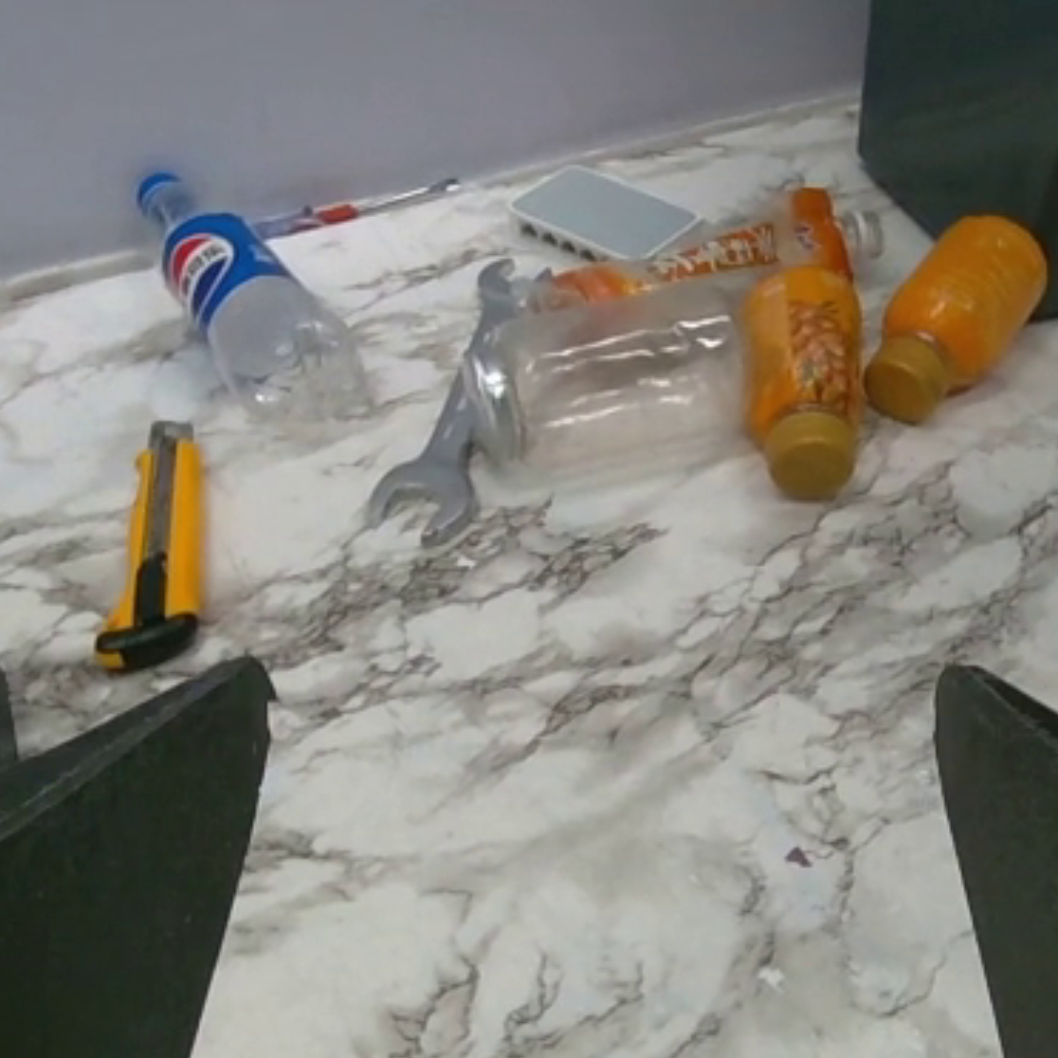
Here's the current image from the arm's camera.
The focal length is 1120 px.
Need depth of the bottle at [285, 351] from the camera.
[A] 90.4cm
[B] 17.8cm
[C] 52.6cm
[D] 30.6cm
C

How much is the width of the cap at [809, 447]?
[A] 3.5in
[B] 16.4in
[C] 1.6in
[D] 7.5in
C

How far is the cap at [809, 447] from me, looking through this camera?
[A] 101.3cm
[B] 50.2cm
B

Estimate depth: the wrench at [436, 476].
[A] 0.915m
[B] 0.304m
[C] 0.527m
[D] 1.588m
C

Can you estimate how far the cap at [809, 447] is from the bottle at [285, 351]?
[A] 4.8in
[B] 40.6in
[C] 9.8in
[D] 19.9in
C

